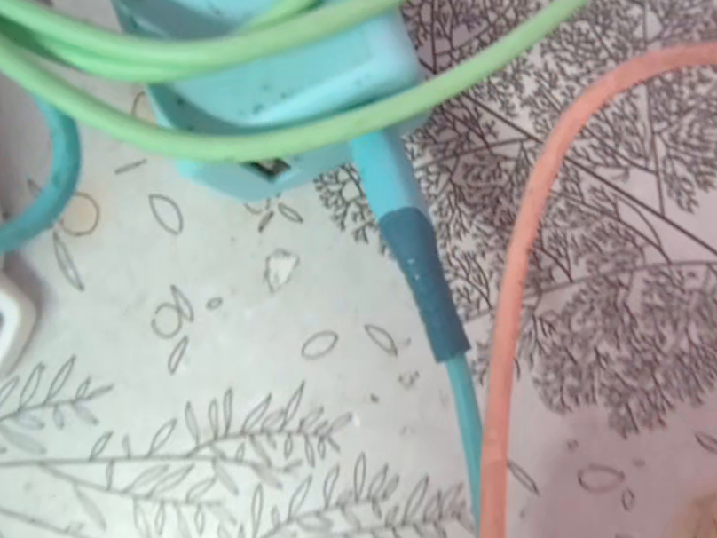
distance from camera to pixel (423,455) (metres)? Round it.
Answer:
The depth is 0.12 m.
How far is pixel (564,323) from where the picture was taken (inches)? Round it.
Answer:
Somewhere near 4 in.
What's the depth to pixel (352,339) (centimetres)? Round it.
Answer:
Close to 12 cm.
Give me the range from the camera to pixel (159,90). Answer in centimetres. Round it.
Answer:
Roughly 10 cm from the viewpoint.
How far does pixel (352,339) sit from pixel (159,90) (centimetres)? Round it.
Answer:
They're about 5 cm apart.
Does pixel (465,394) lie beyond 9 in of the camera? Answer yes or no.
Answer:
No.
